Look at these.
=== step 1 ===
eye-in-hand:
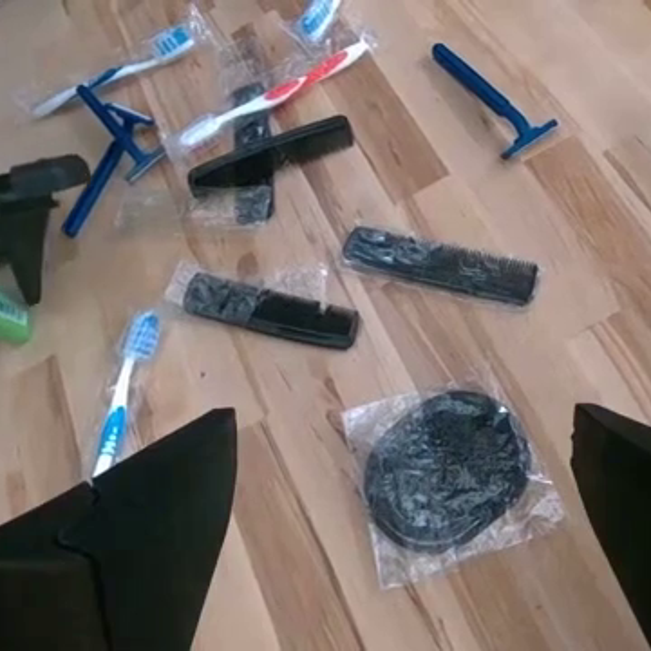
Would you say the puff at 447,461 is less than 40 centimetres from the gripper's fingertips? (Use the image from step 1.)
yes
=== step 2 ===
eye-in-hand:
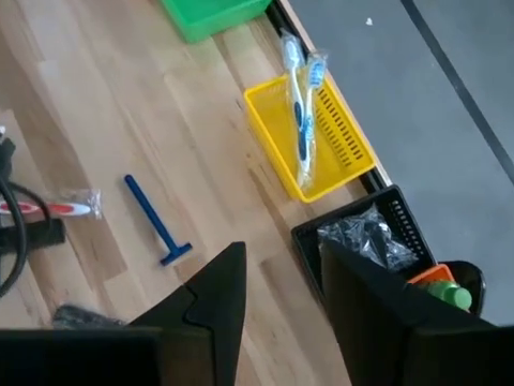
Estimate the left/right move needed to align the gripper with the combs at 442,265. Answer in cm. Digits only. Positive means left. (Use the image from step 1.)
-4.3
